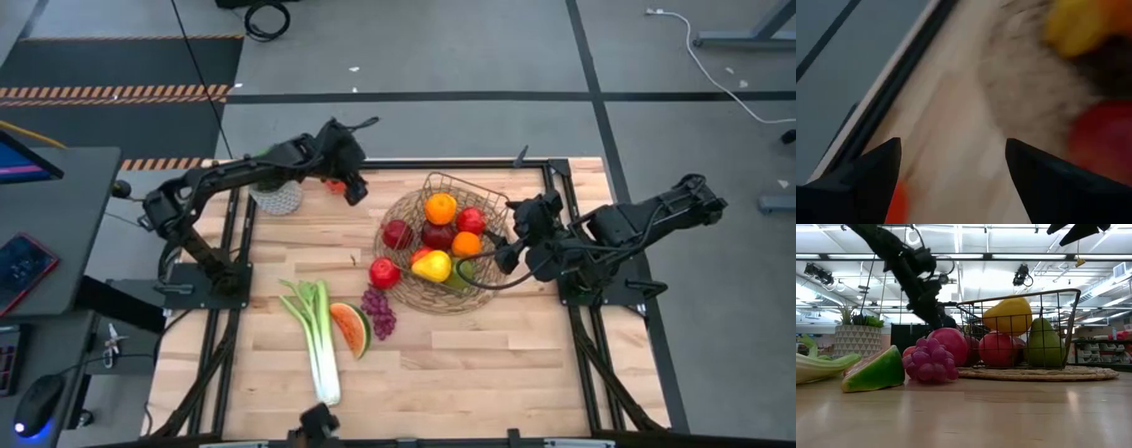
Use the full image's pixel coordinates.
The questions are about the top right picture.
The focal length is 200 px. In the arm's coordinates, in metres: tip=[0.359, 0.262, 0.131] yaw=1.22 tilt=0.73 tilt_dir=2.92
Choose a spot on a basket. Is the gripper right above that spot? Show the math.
Basket: at (1030, 81)
Where the gripper would land: (960, 173)
Error right in the picture ~ 0.092 m
Error up in the picture ~ 0.108 m
Picture right, in the arm's axes = (cos(yaw), sin(yaw)) = (cos(1.22), sin(1.22)) = (0.344, 0.939)
Picture up, in the arm's axes = (-sin(yaw), cos(yaw)) = (-0.939, 0.344)
Move = error right * picture right + error up * picture up = 0.092 * (0.344, 0.939) + 0.108 * (-0.939, 0.344) = (-0.070, 0.124) m
New position = tip + move = (0.359, 0.262) + (-0.070, 0.124) = (0.289, 0.386) m
Distance to move = sqrt((-0.070)**2 + 0.124**2) = 0.142 m
Lined up (within 0.02 m)? 0.142 >= 0.02, so no
